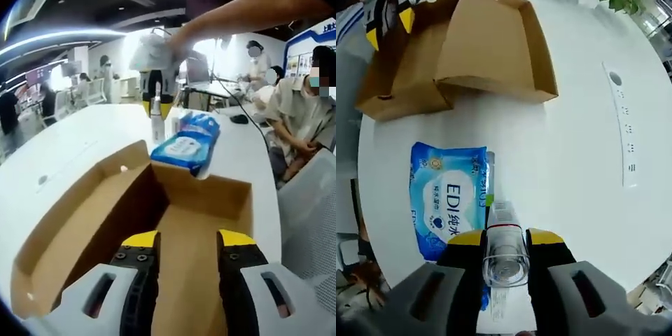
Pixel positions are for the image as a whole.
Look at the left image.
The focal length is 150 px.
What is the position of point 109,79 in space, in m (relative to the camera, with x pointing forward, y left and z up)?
(2.775, 1.423, 1.999)

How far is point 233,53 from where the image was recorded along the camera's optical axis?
2.722 metres

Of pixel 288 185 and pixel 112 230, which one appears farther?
pixel 288 185

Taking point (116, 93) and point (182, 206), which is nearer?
point (182, 206)

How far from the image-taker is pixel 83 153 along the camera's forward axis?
431 millimetres

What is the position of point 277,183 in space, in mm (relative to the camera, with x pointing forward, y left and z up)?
(670, -618, -93)

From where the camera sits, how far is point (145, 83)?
29.9 cm

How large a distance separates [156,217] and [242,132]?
475 millimetres

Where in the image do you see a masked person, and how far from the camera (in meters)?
(302, 112), 0.521 meters

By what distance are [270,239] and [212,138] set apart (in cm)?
32.5

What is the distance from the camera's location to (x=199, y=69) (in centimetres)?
78.9

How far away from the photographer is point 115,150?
1.421ft

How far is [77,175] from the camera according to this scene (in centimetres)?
34.2

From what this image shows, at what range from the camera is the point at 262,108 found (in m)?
1.297

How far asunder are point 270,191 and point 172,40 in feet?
1.300

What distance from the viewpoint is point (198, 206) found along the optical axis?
244mm

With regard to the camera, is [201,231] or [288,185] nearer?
[201,231]

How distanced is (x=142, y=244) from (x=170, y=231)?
150 mm
